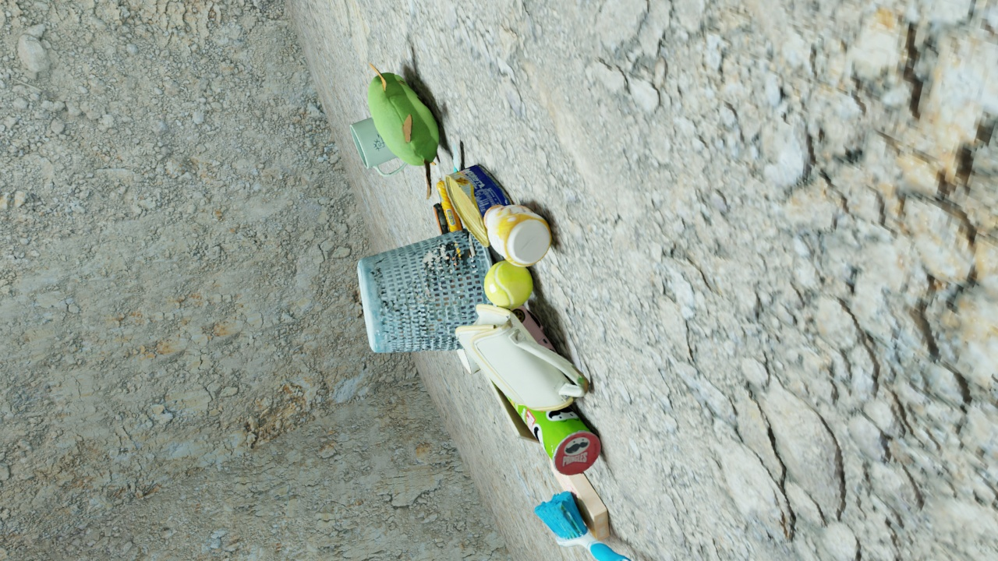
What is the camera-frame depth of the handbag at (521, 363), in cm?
95.3
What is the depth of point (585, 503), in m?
1.154
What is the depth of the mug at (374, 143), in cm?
131.4
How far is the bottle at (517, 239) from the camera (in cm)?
83.8
